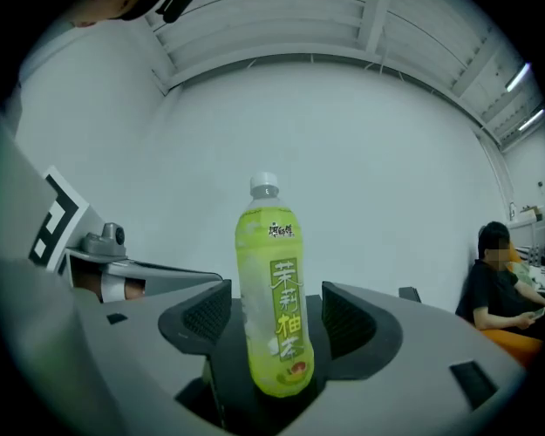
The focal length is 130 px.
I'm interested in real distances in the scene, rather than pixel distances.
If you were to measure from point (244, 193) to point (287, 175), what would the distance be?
0.177 metres

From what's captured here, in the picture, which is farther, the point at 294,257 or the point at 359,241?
the point at 359,241

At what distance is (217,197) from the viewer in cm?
49.9

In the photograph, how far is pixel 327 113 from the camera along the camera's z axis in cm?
55.2

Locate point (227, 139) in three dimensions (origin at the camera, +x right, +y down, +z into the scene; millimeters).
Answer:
(-221, -385, 566)

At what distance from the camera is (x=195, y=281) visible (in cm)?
8.8

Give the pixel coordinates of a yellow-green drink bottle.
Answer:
(275, 317)

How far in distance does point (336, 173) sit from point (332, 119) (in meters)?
0.335

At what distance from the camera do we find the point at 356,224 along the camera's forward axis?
1.397 ft

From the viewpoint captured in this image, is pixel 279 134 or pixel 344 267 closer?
pixel 344 267

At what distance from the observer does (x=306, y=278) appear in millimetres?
402

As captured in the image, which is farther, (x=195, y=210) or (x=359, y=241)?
(x=195, y=210)

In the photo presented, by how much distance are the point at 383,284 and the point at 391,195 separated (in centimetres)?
35.7

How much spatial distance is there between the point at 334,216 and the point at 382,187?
268 mm

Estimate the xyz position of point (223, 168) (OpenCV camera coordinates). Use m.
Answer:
(-0.210, -0.212, 0.527)

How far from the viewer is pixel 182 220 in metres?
0.495

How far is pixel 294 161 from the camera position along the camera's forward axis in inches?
19.74

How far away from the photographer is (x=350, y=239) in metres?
0.417
